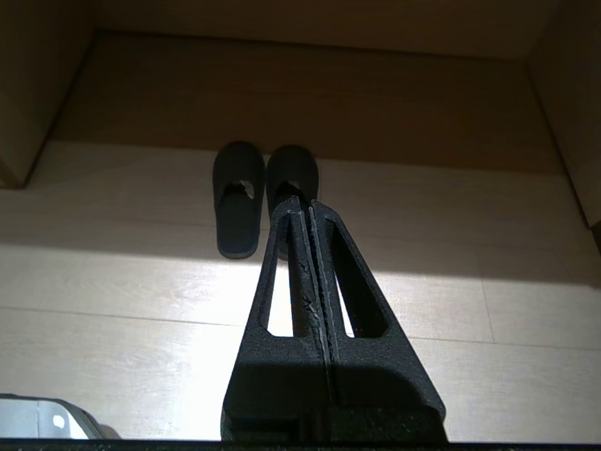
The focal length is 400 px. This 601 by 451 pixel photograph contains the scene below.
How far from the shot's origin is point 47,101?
2.786 feet

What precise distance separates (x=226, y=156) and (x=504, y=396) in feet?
2.20

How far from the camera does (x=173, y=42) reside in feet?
3.44

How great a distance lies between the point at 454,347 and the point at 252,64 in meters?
0.80

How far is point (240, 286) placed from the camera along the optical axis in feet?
2.41

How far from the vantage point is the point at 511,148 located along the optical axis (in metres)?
0.96

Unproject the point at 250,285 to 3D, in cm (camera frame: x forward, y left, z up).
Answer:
(73.6, 9.3, -10.9)

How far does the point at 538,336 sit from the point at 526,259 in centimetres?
15.2

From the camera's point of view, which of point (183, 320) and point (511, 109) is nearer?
point (183, 320)

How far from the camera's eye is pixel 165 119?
3.002 ft

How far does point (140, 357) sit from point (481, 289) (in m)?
0.62

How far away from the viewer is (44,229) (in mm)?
756

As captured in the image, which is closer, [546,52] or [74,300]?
[74,300]

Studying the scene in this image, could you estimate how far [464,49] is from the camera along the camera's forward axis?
3.567 feet

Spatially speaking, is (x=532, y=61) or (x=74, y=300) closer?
(x=74, y=300)

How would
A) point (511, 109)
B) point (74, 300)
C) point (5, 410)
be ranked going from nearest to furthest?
point (5, 410) → point (74, 300) → point (511, 109)

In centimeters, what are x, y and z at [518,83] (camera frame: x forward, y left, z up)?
(107.1, -55.8, 36.5)

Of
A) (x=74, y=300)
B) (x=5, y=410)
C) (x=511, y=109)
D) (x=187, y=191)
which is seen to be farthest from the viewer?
(x=511, y=109)

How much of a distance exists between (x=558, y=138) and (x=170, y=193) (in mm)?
883

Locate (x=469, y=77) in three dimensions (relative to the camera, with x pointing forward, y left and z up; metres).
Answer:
(1.067, -0.435, 0.382)

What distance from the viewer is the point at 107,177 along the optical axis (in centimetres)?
82.8

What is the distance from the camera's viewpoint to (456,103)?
40.05 inches

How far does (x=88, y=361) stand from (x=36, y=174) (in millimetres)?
427
